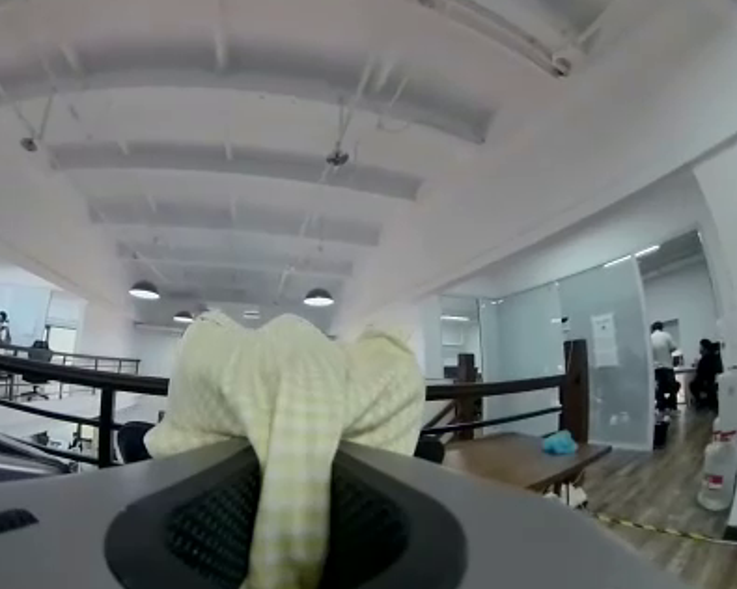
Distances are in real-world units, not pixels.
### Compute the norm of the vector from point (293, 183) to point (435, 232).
Straight line: 2.10m.

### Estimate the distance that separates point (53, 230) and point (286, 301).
About 5.03m, straight-line.

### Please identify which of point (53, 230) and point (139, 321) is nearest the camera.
It looks like point (53, 230) is nearer.

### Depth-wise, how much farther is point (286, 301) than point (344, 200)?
It's 2.27m farther away.

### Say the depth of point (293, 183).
I'd estimate 3.77m.

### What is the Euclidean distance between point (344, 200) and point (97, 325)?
About 5.76m apart.

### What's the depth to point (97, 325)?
4.25m.

